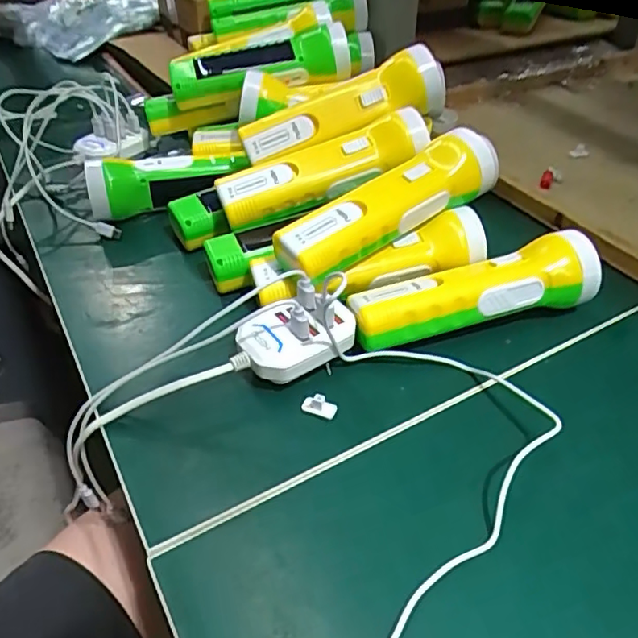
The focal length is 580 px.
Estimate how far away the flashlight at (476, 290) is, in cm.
39.3
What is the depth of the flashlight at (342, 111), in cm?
47.4
